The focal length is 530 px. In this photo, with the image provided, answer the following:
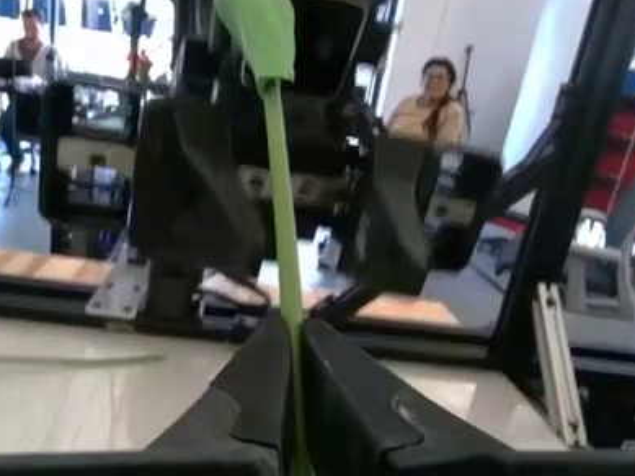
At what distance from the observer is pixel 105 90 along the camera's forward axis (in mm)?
189

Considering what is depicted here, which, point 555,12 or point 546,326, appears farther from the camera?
point 555,12

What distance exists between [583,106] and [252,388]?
1.724 feet

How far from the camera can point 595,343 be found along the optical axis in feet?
2.201

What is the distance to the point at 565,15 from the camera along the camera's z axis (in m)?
3.897

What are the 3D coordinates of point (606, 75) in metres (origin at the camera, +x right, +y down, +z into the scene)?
(0.253, -0.144, 0.508)

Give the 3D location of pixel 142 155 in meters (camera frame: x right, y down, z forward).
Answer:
(-0.062, -0.029, 0.183)

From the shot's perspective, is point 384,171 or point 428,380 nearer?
point 384,171

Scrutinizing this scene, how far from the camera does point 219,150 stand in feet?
0.568

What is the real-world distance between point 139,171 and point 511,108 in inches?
174.26

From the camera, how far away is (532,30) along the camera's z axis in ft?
13.418

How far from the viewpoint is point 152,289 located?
0.516m

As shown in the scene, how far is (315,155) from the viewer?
216 mm

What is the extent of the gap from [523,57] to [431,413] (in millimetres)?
4534

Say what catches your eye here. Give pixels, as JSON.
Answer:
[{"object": "stem", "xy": [284, 225]}]

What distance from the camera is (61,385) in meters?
0.403

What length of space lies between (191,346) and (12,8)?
4.219 m

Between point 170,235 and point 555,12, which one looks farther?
point 555,12
